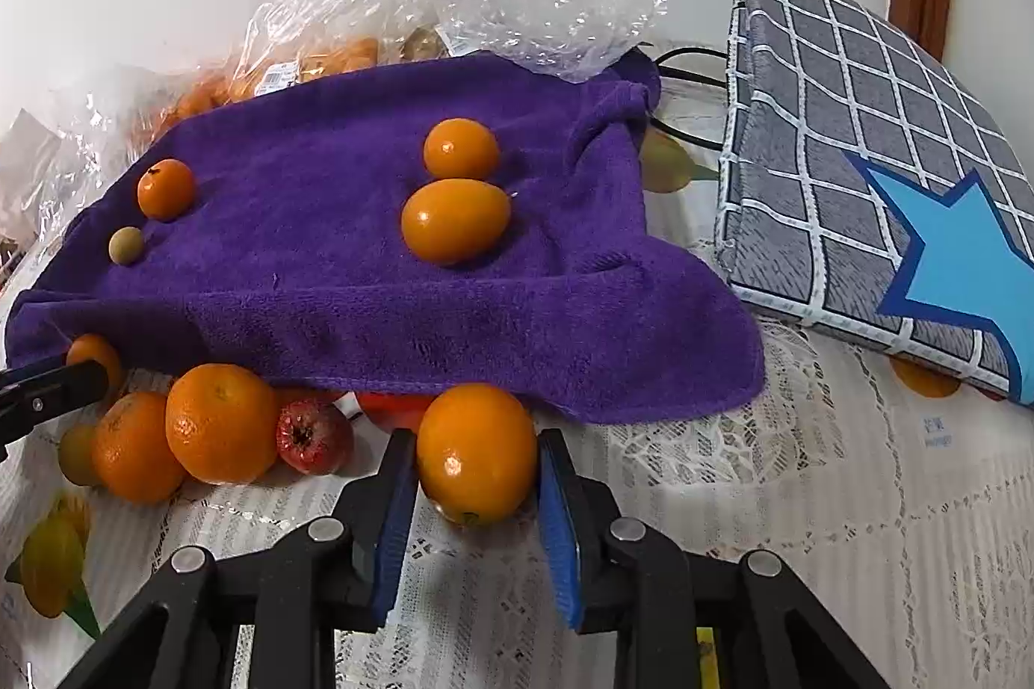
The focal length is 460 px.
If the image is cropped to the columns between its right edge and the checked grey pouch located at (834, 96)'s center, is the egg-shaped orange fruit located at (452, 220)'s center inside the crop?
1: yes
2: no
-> 2
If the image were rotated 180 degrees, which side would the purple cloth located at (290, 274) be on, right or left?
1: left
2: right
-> 2
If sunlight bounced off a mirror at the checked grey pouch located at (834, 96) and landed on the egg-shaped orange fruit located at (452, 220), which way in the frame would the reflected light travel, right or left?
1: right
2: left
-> 2
